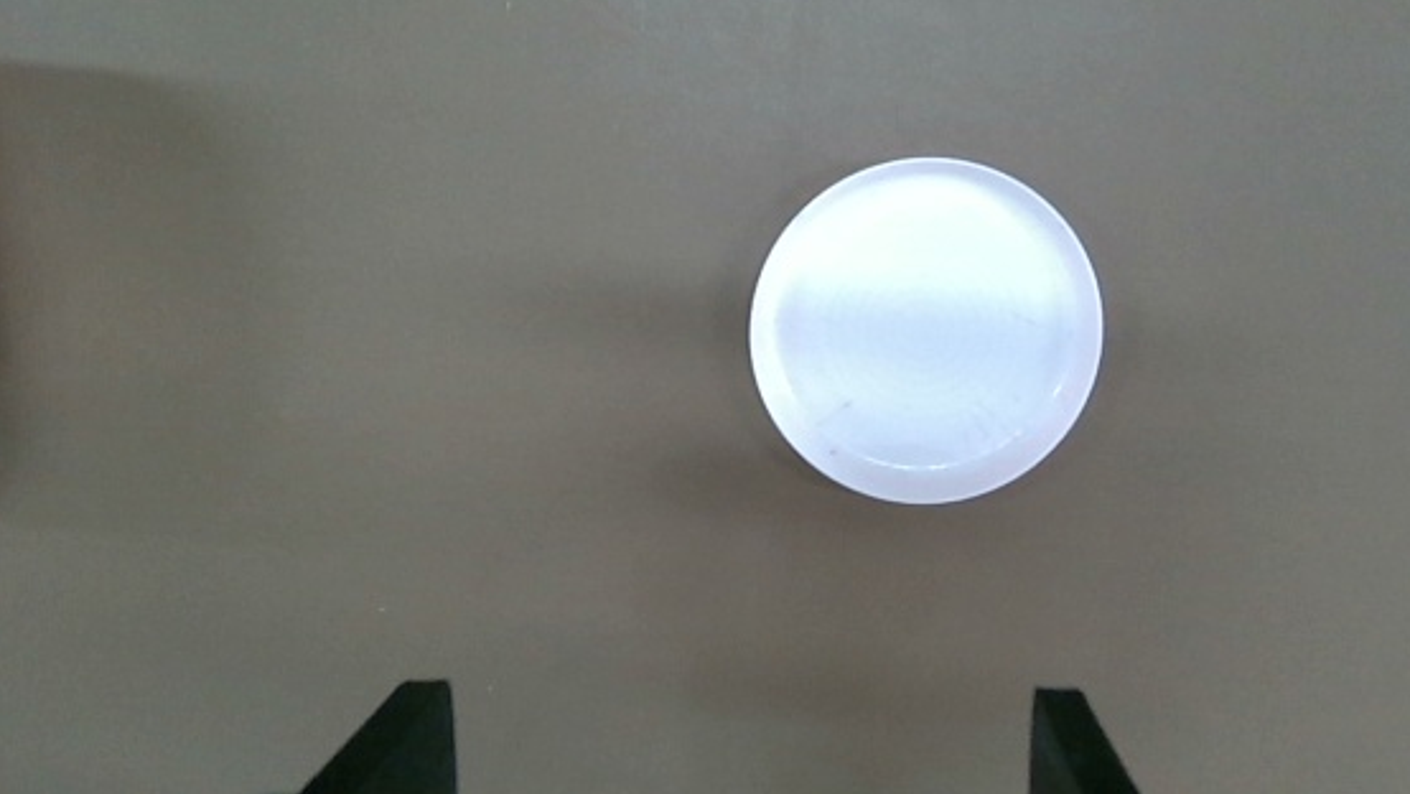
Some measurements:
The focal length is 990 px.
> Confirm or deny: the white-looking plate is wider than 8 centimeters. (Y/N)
Y
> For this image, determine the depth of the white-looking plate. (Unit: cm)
53.2 centimeters
